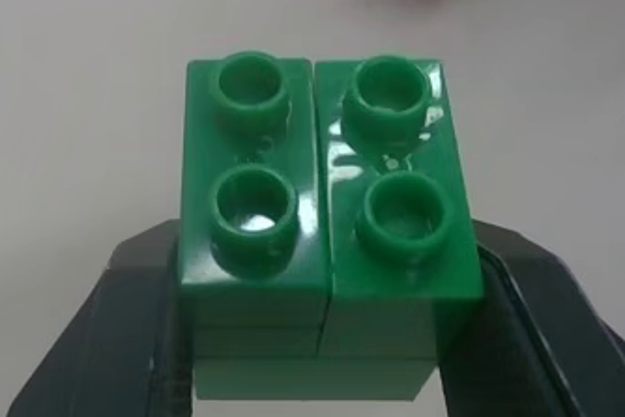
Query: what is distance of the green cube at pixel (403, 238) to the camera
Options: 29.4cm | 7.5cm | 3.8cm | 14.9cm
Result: 7.5cm
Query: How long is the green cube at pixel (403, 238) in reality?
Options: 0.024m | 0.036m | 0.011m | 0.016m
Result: 0.036m
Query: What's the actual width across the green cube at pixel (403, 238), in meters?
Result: 0.016m
